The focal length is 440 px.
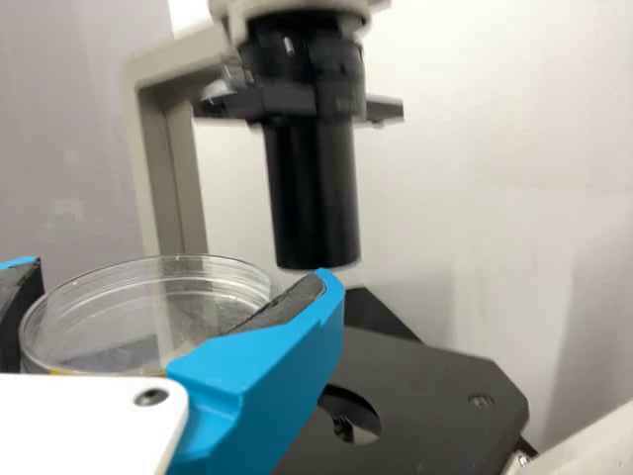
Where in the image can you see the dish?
[148,312]

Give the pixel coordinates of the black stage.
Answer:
[435,395]

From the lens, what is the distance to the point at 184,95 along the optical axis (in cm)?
31.7

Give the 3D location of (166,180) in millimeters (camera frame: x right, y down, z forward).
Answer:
(-108, -41, 323)

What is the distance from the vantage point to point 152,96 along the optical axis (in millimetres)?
307

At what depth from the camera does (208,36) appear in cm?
25.9

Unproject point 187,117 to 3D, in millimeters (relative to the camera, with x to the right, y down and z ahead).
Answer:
(-94, -88, 328)

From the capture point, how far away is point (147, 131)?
0.309 metres

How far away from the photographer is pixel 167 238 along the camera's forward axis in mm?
329

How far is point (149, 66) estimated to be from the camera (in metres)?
0.291

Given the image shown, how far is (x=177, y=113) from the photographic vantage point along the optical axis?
0.322m

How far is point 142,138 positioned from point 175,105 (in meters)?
0.034

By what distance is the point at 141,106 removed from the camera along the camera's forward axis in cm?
30.4
